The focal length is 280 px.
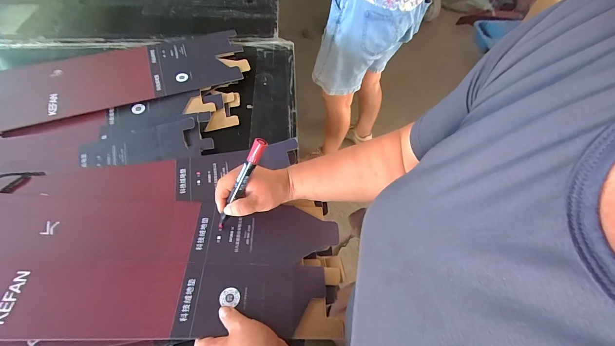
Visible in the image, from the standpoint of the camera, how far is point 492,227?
172 mm

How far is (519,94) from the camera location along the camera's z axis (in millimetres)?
190

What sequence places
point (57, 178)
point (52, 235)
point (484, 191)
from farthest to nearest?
point (57, 178)
point (52, 235)
point (484, 191)

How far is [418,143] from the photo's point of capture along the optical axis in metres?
0.335

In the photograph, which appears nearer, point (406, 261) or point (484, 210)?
point (484, 210)

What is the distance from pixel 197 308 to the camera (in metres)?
0.366

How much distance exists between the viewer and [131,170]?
489mm

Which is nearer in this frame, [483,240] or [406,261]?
[483,240]

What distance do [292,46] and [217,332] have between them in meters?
0.680

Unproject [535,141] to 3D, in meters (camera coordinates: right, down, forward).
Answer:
(0.141, -0.019, 0.171)

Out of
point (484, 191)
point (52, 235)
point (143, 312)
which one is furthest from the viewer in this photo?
point (52, 235)

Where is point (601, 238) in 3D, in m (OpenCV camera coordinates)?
(0.137, 0.030, 0.129)

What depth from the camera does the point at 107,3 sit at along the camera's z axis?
85.2cm

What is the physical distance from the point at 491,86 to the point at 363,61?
81.2 centimetres

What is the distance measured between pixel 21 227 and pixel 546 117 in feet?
2.015

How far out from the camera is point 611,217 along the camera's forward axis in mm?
132

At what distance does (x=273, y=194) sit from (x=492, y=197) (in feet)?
0.943

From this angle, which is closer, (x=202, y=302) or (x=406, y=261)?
(x=406, y=261)

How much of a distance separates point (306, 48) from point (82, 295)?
1.517 meters

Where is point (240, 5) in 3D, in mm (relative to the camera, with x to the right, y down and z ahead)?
(-208, -516, 853)

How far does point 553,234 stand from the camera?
143mm

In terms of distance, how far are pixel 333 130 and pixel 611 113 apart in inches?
48.35

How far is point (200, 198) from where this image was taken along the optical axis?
46.8cm
